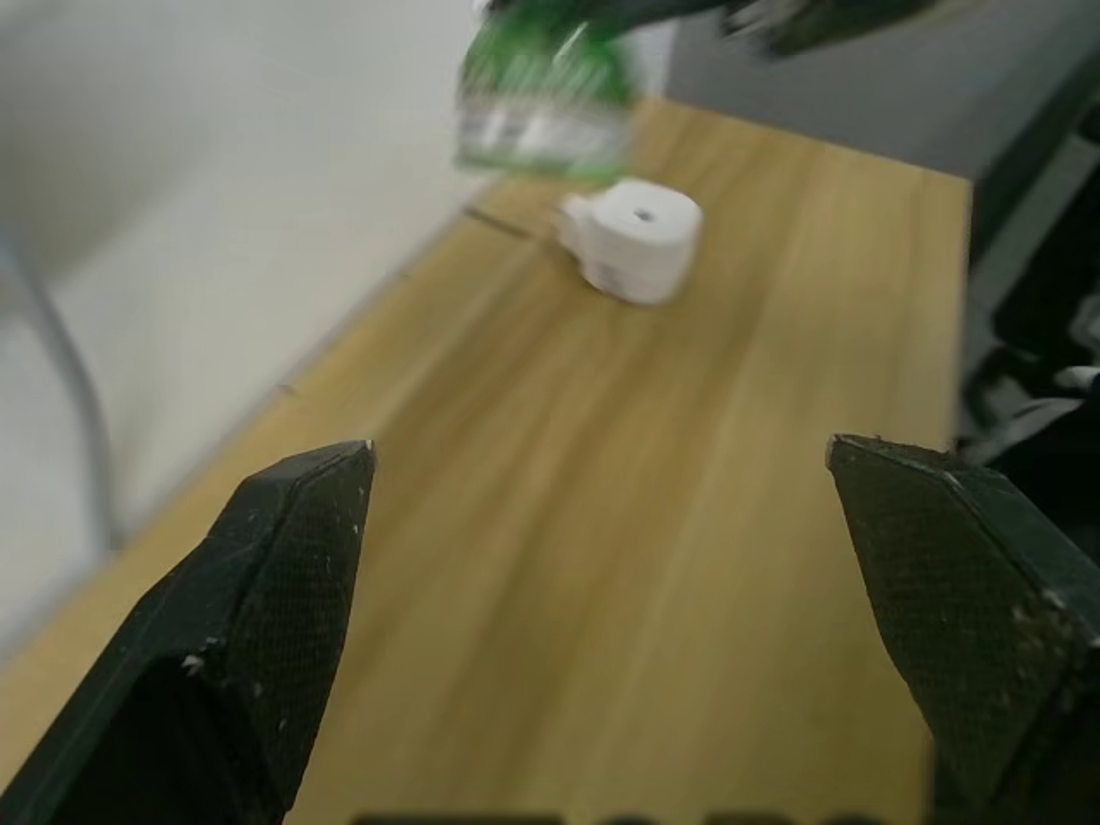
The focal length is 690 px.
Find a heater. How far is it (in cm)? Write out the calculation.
Pixel: (631, 238)
Edge pixels: (561, 216), (693, 260)
Apparent size = √((693 - 561)² + (260 - 216)²) = 139 px
True size ≈ 8.3 cm
Depth = focal length × true size / apparent size = 690 × 8.3 / 139 = 41.2 cm
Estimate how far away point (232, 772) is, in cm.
6.3
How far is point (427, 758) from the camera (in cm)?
24.2
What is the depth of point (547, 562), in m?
0.292
